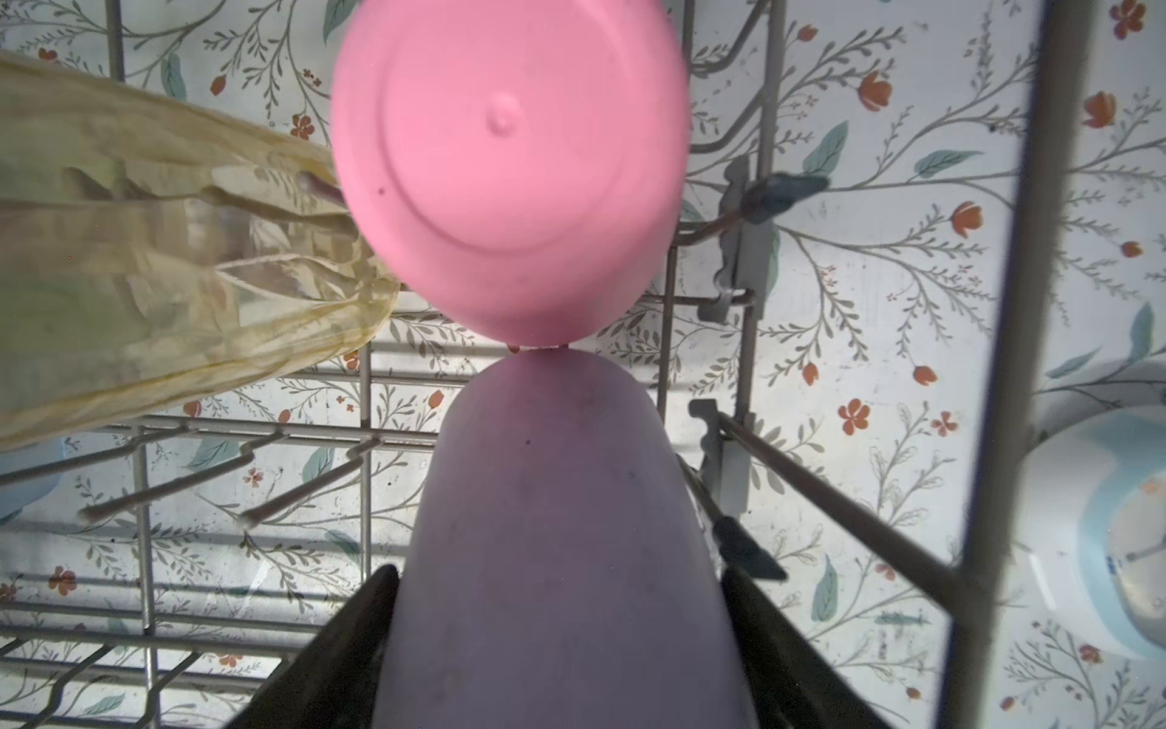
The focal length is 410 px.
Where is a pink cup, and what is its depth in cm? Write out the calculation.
Position in the image: (504, 164)
Opposite edges: (337, 173), (685, 173)
Apparent span = 685 − 337 = 348 px
Physical span ≈ 5.7 cm
Distance = focal length × physical span / apparent span = 410 × 5.7 / 348 = 6.7 cm
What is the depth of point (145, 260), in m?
0.08
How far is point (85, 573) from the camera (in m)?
0.23
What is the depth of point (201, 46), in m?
0.21
